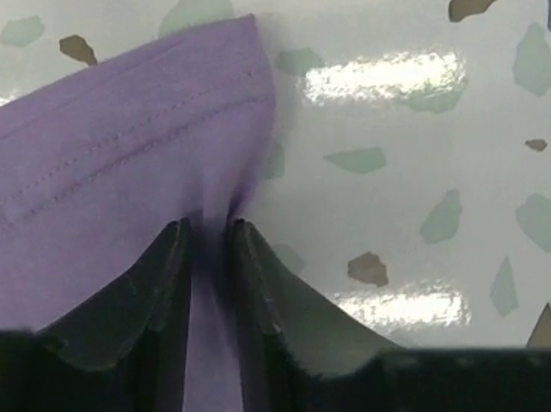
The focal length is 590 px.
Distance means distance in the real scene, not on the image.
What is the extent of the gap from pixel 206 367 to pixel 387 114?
80mm

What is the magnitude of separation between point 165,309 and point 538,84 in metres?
0.111

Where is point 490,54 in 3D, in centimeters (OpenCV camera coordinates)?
(5.3, -3.7, 14.7)

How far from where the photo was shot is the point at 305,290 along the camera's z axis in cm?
9.9

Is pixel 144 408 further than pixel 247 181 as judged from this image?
No

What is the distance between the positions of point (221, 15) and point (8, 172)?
0.067 meters

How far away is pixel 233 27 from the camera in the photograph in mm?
139

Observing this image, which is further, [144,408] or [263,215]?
[263,215]

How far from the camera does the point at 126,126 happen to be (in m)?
0.141

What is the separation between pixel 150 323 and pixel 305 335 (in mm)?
22

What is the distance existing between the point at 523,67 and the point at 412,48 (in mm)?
28

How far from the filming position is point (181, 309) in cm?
10.8

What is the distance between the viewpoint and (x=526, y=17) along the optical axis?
5.74 inches

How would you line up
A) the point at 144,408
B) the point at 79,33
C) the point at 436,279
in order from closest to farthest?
the point at 144,408 → the point at 79,33 → the point at 436,279

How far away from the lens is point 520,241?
0.158 metres

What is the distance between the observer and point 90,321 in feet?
0.272

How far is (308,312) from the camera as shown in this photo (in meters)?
0.090

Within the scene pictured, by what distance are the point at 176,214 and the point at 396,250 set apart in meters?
0.057

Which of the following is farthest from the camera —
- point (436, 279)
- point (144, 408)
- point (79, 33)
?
point (436, 279)

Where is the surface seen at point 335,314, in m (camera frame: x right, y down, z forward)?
(0.009, 0.016, 0.090)

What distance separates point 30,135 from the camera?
14.2 cm

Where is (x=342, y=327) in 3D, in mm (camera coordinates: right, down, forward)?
(9, 17, 84)
